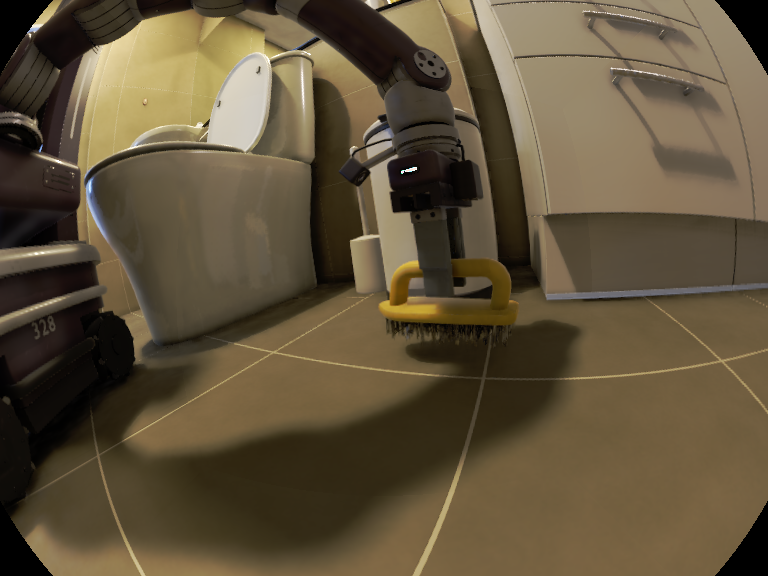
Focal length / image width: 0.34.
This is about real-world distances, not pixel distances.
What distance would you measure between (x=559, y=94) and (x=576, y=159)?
0.108m

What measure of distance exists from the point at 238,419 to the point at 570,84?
0.615m

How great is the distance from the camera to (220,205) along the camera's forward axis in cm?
49.3

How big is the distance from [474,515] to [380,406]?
5.25 inches

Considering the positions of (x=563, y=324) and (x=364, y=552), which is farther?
(x=563, y=324)

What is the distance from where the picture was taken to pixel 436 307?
10.65 inches

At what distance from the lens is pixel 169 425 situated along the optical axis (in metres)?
0.191

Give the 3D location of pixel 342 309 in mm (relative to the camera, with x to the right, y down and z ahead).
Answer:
(-88, 46, 558)

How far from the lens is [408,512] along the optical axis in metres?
0.113

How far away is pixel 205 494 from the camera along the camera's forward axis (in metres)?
0.118

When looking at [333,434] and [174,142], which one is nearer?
[333,434]

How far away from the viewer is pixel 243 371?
12.43 inches

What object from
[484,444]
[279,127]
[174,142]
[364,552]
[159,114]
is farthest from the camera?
[159,114]

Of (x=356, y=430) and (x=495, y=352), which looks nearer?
(x=356, y=430)

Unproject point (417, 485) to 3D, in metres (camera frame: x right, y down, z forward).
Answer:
(0.021, 0.123, 0.132)

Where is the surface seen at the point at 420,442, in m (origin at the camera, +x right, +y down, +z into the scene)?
(0.027, 0.114, 0.171)

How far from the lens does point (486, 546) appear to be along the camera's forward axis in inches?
3.15

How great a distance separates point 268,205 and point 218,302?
0.279 meters

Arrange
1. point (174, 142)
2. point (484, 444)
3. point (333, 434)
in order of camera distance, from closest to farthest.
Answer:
point (484, 444), point (333, 434), point (174, 142)

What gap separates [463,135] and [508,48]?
0.192 meters

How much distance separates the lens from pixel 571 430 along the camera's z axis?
14.0 centimetres

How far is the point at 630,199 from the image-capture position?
0.256 meters

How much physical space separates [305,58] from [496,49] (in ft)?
1.965
